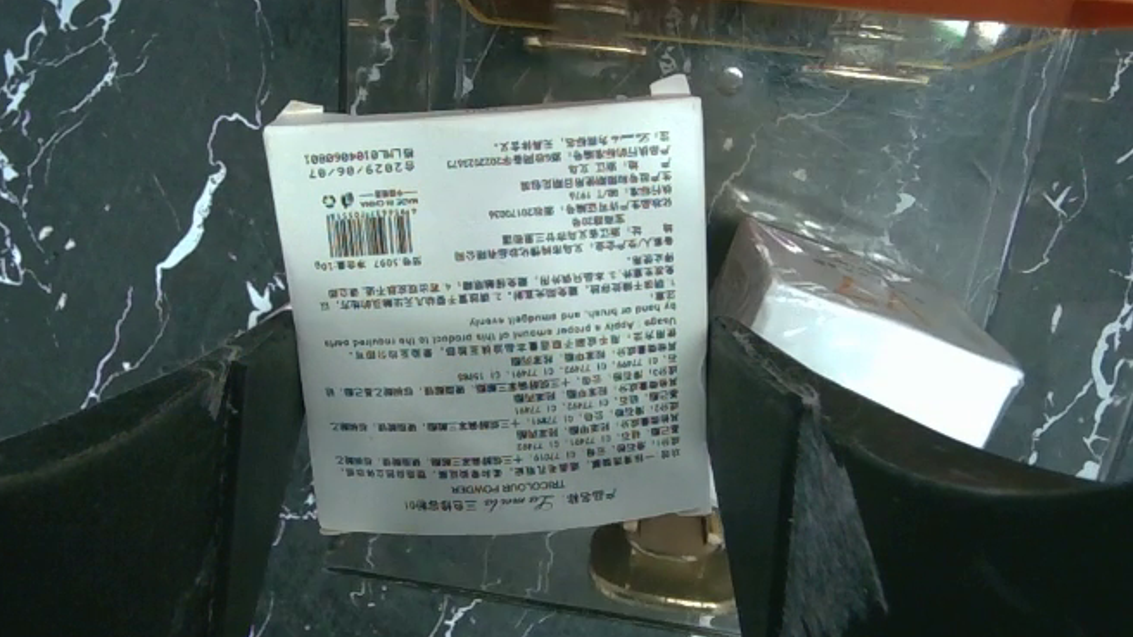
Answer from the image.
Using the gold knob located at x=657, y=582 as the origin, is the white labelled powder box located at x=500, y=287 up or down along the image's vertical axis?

up

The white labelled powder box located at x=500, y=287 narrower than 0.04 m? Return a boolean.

false

